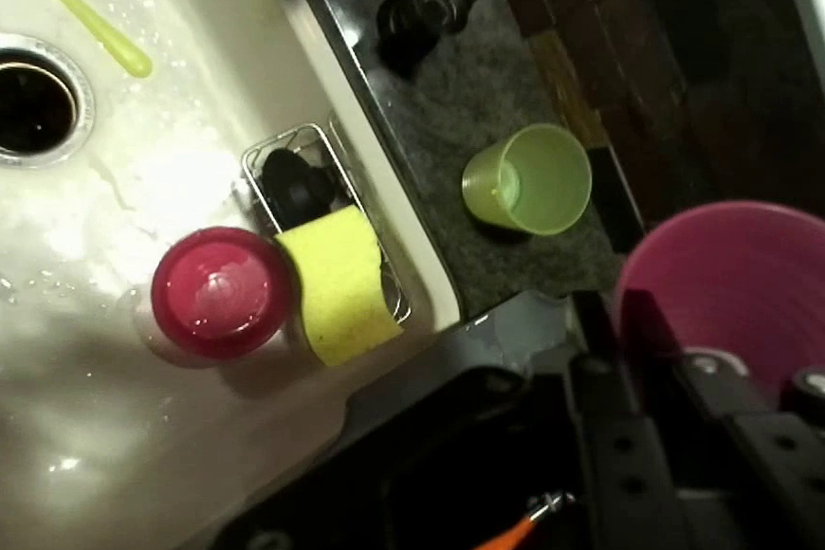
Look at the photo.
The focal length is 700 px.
Input: For this image, determine the depth of the red-pink bowl.
(a) 125.3cm
(b) 65.5cm
Output: (b) 65.5cm
Input: For this image, determine the depth of the pink cup seen at (790, 294).
(a) 17.9cm
(b) 12.2cm
(c) 26.3cm
(d) 38.5cm
Output: (a) 17.9cm
Input: For this image, determine the depth of the yellow-green cup seen at (532, 181).
(a) 52.3cm
(b) 25.4cm
Output: (a) 52.3cm
Input: For this image, determine the depth of the yellow sponge.
(a) 85.1cm
(b) 24.1cm
(c) 36.7cm
(d) 55.9cm
Output: (d) 55.9cm
Input: how wide is the yellow sponge, more than 10cm?
(a) Yes
(b) No
Output: (b) No
Input: Tell me how long the yellow sponge is, end to end.
(a) 4.7cm
(b) 18.0cm
(c) 11.5cm
(d) 7.3cm
Output: (c) 11.5cm
Input: How far does the yellow sponge seen at (342, 285) sit from the red-pink bowl seen at (220, 294)?
(a) 4.2cm
(b) 10.5cm
(c) 16.6cm
(d) 6.6cm
Output: (c) 16.6cm
